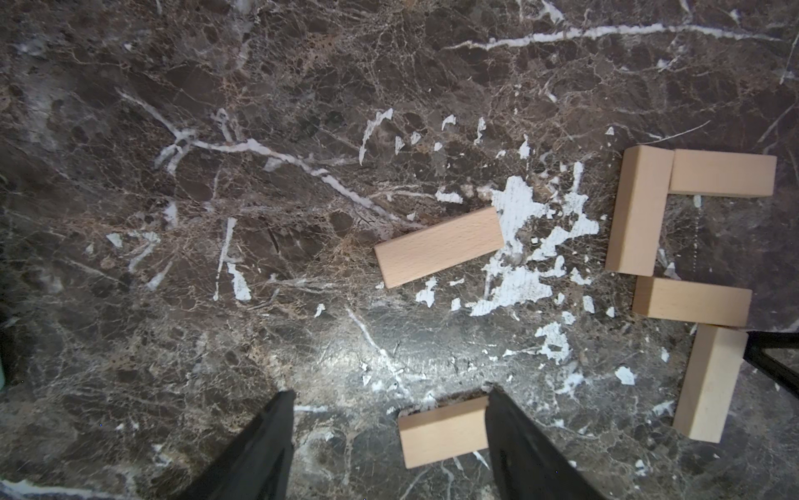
> How far to the side of the end effector does the loose block located at (444, 437) lie?
right 4.0 centimetres
> How far up or down in the gripper frame must the TCP shift to be aligned with the loose block located at (444, 437)?
down 12.1 centimetres
> How much farther forward along the gripper's pointing direction is the loose block located at (444, 437) than the fingertips?
6.4 centimetres
